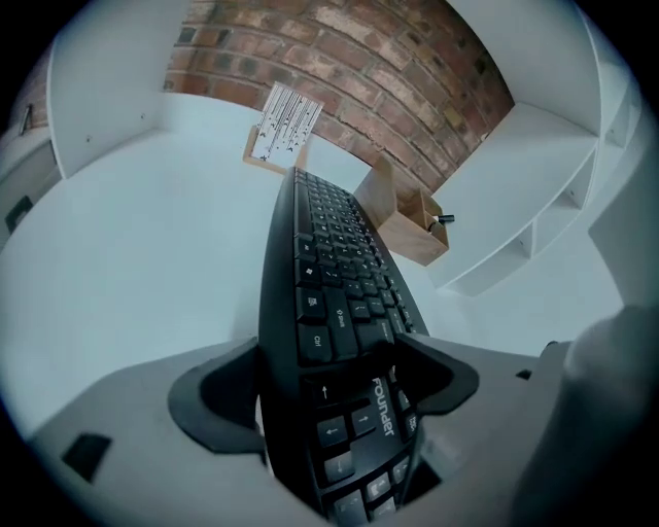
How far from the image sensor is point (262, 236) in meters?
0.17

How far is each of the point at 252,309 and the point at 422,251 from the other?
0.32 m

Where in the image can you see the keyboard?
[331, 258]

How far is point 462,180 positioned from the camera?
28.9cm

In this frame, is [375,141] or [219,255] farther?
[375,141]

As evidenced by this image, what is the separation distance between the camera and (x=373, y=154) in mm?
358

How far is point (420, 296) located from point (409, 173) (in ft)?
1.19

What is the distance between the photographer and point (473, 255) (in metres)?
0.25

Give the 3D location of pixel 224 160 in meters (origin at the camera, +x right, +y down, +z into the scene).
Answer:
(-0.180, -0.175, 0.207)

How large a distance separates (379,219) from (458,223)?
21.5cm

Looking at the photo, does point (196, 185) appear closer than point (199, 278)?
No

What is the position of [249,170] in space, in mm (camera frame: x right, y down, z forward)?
(-137, -156, 224)

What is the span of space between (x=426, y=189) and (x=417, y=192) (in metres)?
0.21

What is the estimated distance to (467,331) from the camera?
0.30 metres

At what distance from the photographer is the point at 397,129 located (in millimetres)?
301

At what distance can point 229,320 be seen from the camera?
10.4 cm

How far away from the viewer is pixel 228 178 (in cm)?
18.9
